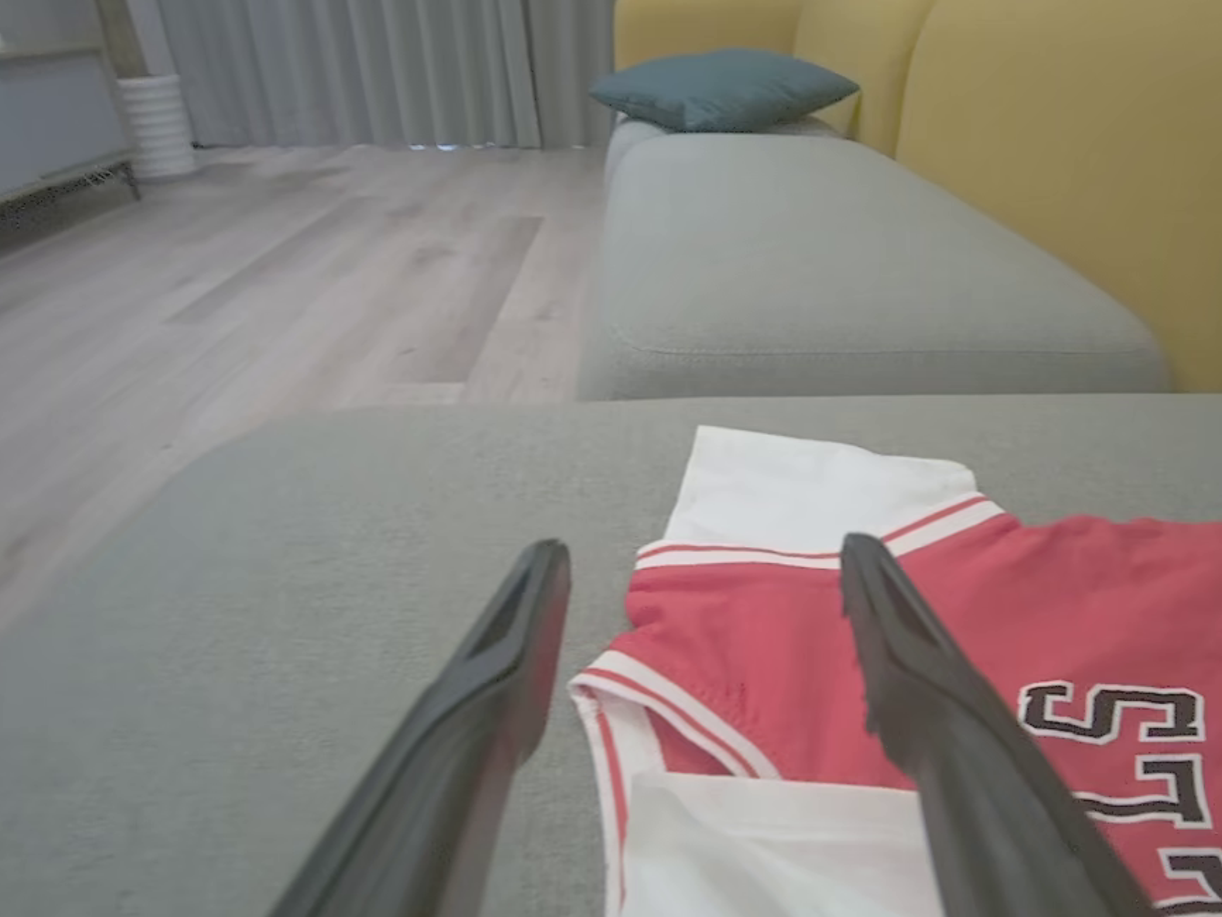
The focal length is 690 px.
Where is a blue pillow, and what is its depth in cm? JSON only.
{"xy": [734, 89], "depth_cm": 149.7}
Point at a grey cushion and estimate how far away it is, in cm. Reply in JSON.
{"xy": [803, 275], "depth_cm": 67.0}
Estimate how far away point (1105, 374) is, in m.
0.622
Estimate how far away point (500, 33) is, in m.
3.055
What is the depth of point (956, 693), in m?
0.075
